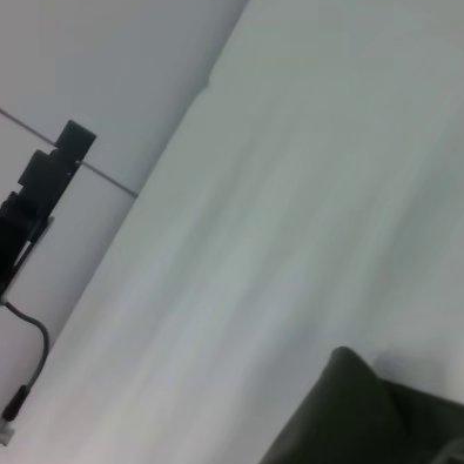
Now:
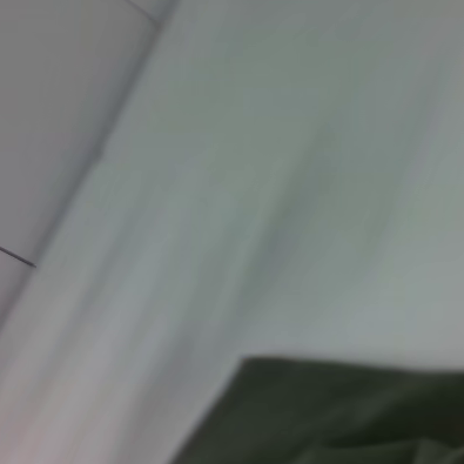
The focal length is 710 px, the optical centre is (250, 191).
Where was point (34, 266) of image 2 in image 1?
[136, 196]
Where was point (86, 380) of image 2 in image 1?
[199, 338]
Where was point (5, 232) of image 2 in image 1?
[109, 159]
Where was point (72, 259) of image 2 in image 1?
[178, 198]
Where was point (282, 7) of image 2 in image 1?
out of view
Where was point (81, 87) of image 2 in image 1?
[191, 10]
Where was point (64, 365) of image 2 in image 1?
[173, 315]
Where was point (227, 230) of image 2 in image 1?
[365, 209]
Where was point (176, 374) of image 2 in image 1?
[307, 363]
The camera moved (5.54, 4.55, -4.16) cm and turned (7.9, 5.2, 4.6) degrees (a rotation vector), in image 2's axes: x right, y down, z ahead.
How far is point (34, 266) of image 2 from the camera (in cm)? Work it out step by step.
In image 1: (136, 196)
Lens distortion: small
With the camera's turn undone = (136, 196) rotated by (-7.9, -5.2, -4.6) degrees = (72, 308)
Parallax in y = 308 - 266 = 42 px
Pixels from centre = 308 - 191 = 117 px
Depth = (focal length × move down - pixels from centre × move ahead) / parallax = (710 × 4.55 - 117 × (-4.16)) / 42 = (3230.5 - (-486.72)) / 42 = 3717.22 / 42 = 88.5 cm
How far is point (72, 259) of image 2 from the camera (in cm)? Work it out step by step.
In image 1: (178, 198)
Lens distortion: small
With the camera's turn undone = (178, 198) rotated by (-7.9, -5.2, -4.6) degrees = (116, 306)
Parallax in y = 306 - 259 = 47 px
Pixels from centre = 306 - 191 = 115 px
Depth = (focal length × move down - pixels from centre × move ahead) / parallax = (710 × 4.55 - 115 × (-4.16)) / 47 = (3230.5 - (-478.4)) / 47 = 3708.9 / 47 = 78.9 cm
